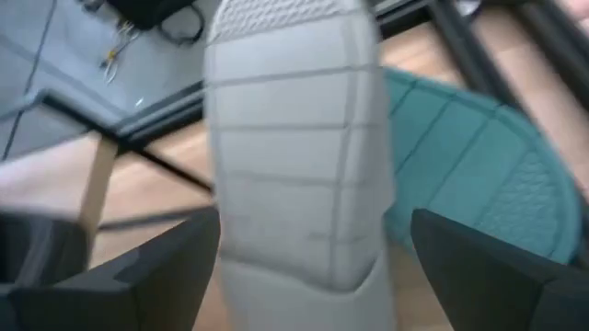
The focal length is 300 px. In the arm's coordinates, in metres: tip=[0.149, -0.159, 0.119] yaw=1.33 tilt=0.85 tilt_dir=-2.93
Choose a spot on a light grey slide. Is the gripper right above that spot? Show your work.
Light grey slide: at (297, 107)
Where the gripper would land: (350, 233)
Error right in the image ≈ -0.017 m
Error up in the image ≈ 0.060 m
Image right, in the arm's axes = (cos(yaw), sin(yaw)) = (cos(1.33), sin(1.33)) = (0.238, 0.971)
Image up, in the arm's axes = (-sin(yaw), cos(yaw)) = (-0.971, 0.238)
Move = error right · image right + error up · image up = -0.017 · (0.238, 0.971) + 0.060 · (-0.971, 0.238) = (-0.062, -0.002) m
New position = tip + move = (0.149, -0.159) + (-0.062, -0.002) = (0.087, -0.161) m
Distance to move = √((-0.062)² + (-0.002)²) = 0.062 m
Lined up (within 0.02 m)? 0.062 ≥ 0.02, so no
